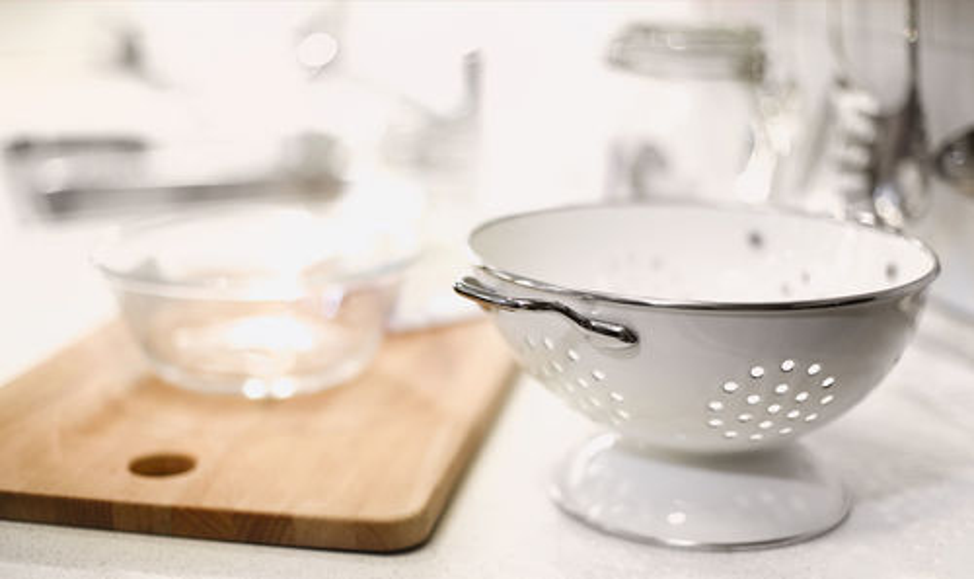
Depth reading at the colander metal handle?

1.02 m

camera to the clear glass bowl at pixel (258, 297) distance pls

1.29 m

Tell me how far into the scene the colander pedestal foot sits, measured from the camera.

1.07 m

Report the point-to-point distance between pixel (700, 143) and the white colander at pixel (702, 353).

0.63 m

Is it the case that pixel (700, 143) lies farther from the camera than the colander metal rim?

Yes

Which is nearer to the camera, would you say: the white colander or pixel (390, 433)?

The white colander

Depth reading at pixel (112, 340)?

1.39 m

